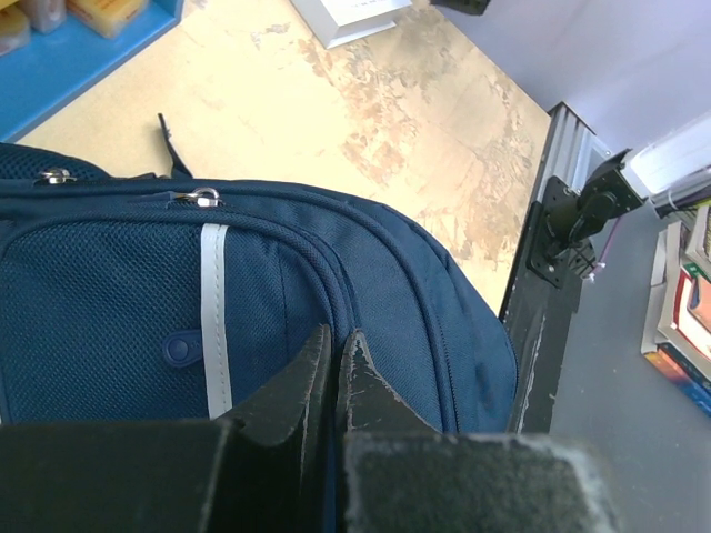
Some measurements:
Which lies at the greater depth: point [423, 344] or point [368, 67]?
Point [368, 67]

Guess how far point [44, 20] is from the lens.
37.9 centimeters

In terms of depth, which comes first from the camera: point [56, 22] or point [490, 150]?
Point [56, 22]

In terms of distance to the camera, which is greater: point [296, 425] or point [327, 231]?
Point [327, 231]

How distant is point [296, 425] from point [423, 344]?
12.2 centimeters

Give the 3D distance separating point [44, 20] and point [327, 231].
38.3 centimeters

